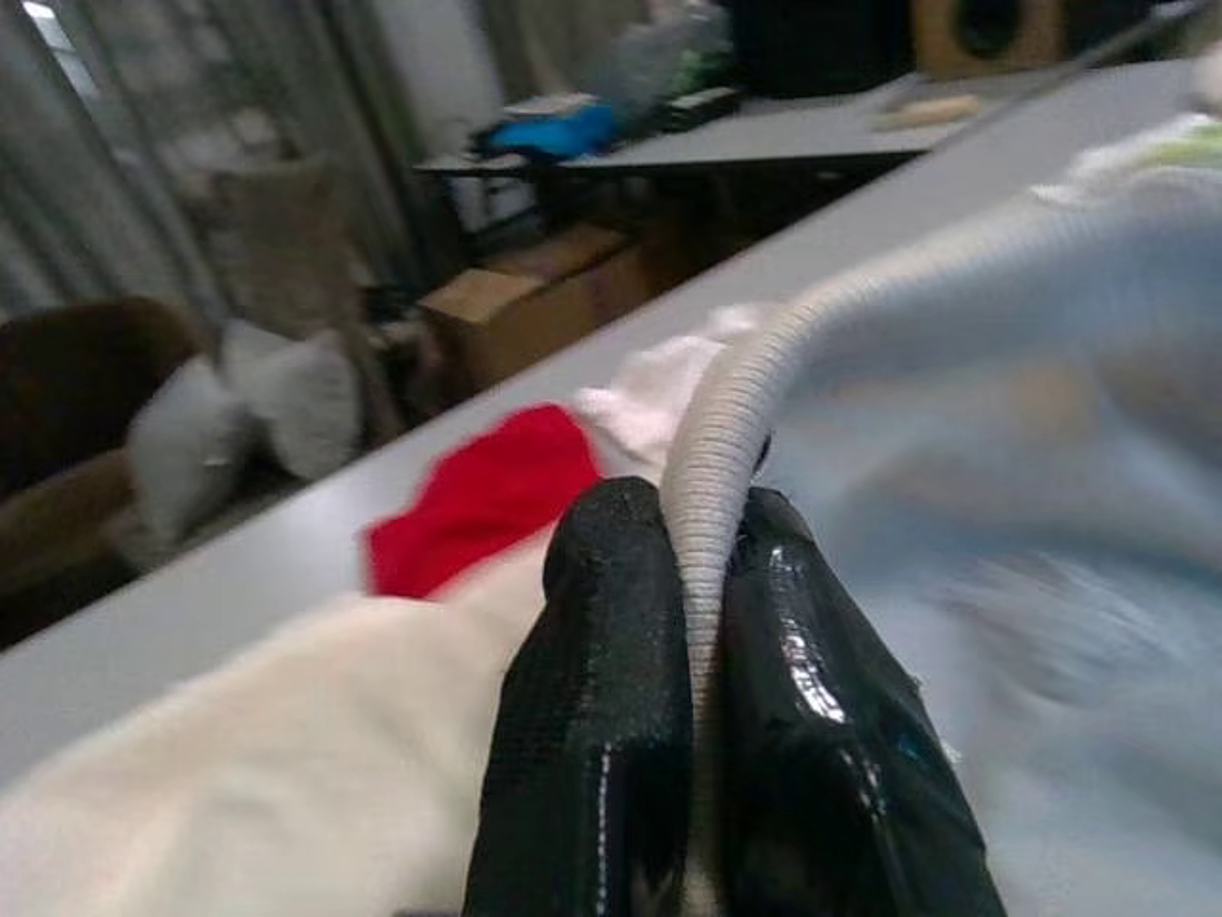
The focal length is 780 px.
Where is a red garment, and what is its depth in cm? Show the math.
Location: (499, 488)
Edge pixels: (371, 569), (582, 436)
Size in pixels = √((582 − 371)² + (569 − 436)²) = 249 px
True size ≈ 15.7 cm
Distance from the camera = focal length × true size / size in pixels = 780 × 15.7 / 249 = 49.2 cm
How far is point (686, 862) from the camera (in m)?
0.064
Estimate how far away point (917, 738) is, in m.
0.060
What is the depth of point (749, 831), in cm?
6.1
